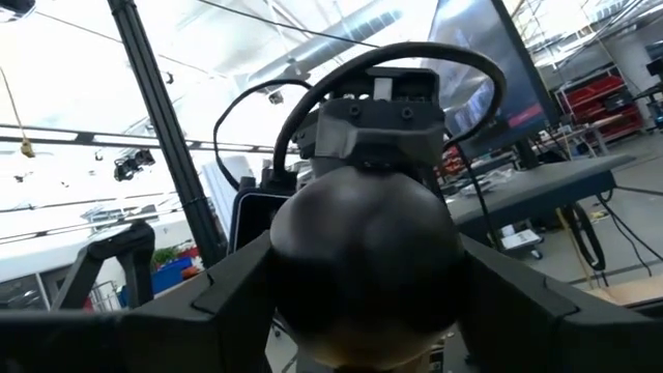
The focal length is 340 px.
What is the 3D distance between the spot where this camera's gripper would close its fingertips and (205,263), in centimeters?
52.1

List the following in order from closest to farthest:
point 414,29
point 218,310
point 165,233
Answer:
point 218,310
point 414,29
point 165,233

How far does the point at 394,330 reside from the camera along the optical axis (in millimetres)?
78

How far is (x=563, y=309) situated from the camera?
2.37 inches

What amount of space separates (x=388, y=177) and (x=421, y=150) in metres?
0.058

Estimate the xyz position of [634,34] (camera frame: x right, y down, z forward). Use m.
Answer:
(4.260, -2.151, 4.711)

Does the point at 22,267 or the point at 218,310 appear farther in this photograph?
the point at 22,267

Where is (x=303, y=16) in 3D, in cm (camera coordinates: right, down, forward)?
(-30.7, -186.7, 365.0)

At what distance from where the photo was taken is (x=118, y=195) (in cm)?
441.4

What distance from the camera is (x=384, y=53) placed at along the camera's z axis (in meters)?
0.169

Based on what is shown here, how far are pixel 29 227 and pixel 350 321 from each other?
536.3 centimetres

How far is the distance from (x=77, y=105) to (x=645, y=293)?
13.683 ft

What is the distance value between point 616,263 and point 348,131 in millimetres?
2887

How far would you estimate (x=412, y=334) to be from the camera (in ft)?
0.261

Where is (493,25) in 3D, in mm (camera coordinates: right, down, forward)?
(339, -340, 699)

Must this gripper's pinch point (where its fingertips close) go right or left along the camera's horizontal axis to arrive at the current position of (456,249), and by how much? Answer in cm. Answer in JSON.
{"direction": "right", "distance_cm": 2.1}

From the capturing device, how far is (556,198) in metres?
0.754

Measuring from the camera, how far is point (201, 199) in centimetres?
58.2

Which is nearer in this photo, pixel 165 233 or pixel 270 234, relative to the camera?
pixel 270 234

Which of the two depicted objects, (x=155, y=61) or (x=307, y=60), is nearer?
(x=155, y=61)

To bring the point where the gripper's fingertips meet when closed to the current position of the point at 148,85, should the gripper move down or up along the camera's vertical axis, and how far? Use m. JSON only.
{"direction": "up", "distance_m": 0.202}

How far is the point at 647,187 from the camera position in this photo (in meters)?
3.376

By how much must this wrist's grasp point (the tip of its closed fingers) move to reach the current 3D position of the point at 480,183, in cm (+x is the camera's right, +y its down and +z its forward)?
(45.7, -3.1, 94.7)

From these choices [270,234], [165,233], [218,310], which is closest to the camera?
[218,310]

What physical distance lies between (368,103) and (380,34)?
13.276ft

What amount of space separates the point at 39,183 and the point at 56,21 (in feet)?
7.410

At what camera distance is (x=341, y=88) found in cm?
18.0
